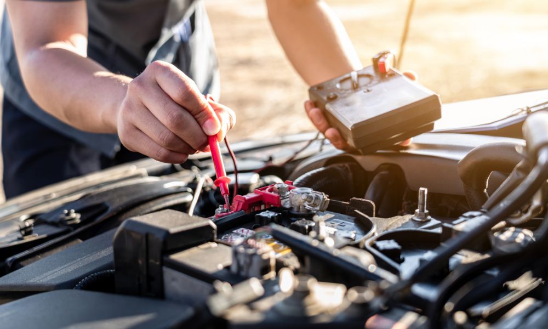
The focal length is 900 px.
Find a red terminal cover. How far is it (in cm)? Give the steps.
Location: (256, 200)
Edges: (215, 215), (296, 186)
Apparent size = sqrt((296 - 215)**2 + (215 - 186)**2) = 86 px
Actual size ~ 9.4 cm
Distance = focal length * actual size / apparent size = 900 * 9.4 / 86 = 98.4 cm
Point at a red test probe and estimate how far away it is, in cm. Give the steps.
Location: (220, 170)
Edges: (211, 136), (228, 209)
Apparent size = sqrt((228 - 211)**2 + (209 - 136)**2) = 75 px
Actual size ~ 8.5 cm
Distance = focal length * actual size / apparent size = 900 * 8.5 / 75 = 102.0 cm
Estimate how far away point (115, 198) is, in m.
1.194
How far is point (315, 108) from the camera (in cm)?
122.3
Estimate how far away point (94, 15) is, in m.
1.527
